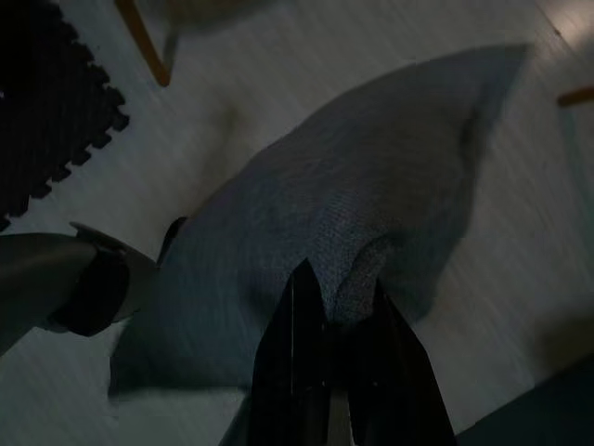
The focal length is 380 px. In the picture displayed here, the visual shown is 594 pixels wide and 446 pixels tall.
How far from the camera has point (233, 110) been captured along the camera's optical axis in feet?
2.046

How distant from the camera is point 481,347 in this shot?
0.587 meters

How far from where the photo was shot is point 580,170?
555mm

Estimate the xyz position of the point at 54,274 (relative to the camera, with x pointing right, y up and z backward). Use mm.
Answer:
(-200, -46, -308)

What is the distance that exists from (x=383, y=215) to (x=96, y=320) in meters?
0.307

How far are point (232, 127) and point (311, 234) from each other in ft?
1.797

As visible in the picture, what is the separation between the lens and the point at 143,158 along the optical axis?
644 mm

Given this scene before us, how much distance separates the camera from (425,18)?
0.605 metres

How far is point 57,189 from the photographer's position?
67.0 centimetres

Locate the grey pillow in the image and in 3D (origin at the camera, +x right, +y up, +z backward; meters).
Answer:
[306,252], at (0.002, -0.009, -0.102)

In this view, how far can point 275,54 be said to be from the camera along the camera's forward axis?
62.8cm

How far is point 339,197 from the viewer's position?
0.110 metres

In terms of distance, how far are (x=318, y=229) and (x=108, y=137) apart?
2.170 feet

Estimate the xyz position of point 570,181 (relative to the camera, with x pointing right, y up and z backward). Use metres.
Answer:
(0.403, 0.055, -0.558)

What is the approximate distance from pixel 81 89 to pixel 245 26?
1.013 ft
